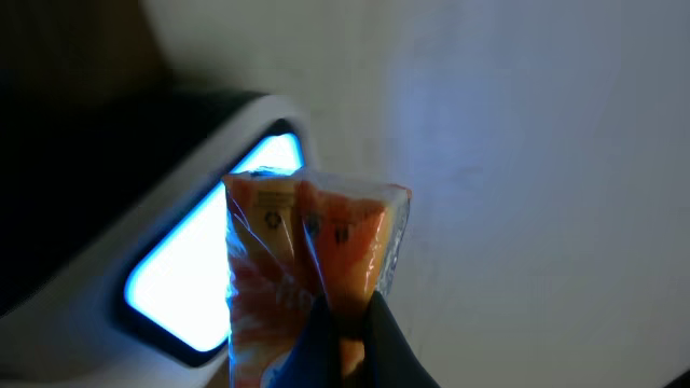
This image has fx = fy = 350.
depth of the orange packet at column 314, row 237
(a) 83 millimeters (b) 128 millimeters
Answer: (a)
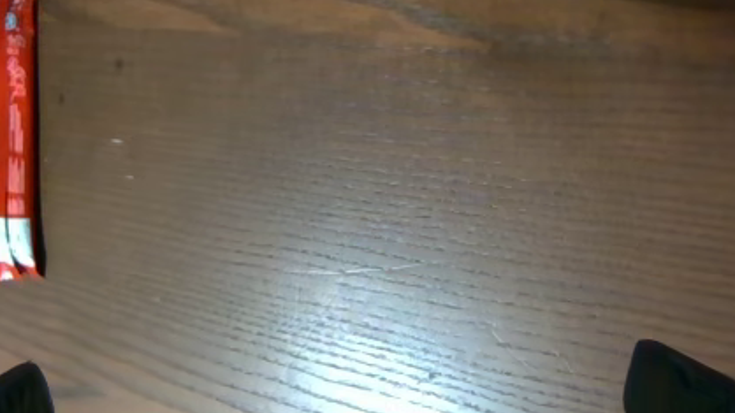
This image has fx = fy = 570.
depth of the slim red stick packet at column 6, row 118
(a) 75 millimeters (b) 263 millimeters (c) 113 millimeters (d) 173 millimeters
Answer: (b)
